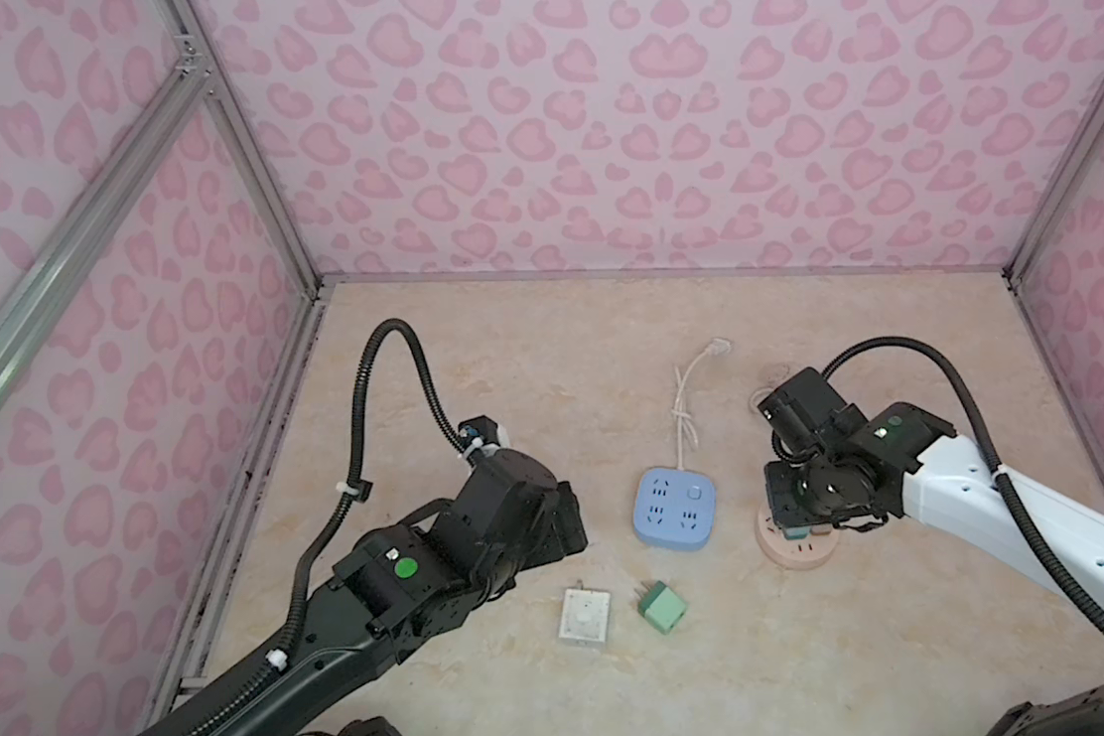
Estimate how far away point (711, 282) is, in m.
1.23
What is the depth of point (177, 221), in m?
0.94
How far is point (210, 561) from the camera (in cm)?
97.4
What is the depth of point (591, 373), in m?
1.11
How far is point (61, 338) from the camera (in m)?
0.75
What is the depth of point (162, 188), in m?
0.91
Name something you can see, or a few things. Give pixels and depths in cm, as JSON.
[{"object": "white charger plug", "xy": [583, 611], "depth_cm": 85.3}, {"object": "blue square power strip", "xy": [677, 508], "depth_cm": 93.5}]
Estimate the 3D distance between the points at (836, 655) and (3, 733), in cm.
82.5
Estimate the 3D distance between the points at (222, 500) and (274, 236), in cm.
41.0
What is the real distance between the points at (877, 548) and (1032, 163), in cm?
62.5
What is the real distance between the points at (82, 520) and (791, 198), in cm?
99.4
